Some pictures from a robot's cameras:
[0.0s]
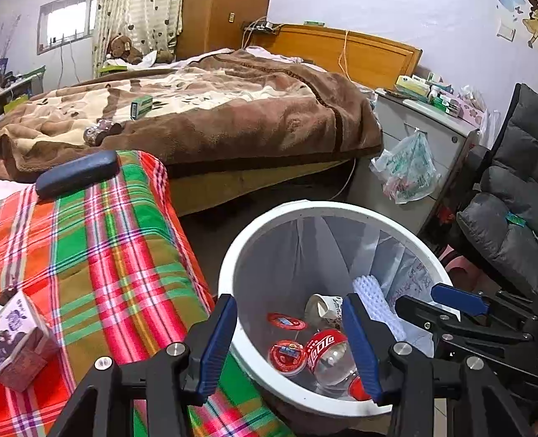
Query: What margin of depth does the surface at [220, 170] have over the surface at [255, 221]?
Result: 40.4 cm
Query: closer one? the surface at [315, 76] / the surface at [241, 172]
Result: the surface at [241, 172]
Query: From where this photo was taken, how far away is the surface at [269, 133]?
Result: 71.2 cm
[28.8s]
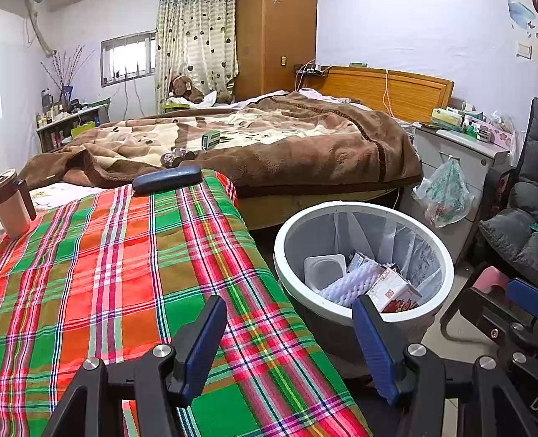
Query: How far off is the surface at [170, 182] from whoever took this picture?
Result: 48.5 cm
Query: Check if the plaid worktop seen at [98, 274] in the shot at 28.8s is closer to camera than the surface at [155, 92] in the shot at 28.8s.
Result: yes
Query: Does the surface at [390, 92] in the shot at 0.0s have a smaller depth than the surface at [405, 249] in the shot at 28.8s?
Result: no
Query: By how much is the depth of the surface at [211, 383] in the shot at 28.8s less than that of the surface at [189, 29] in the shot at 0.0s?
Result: 162.2 cm
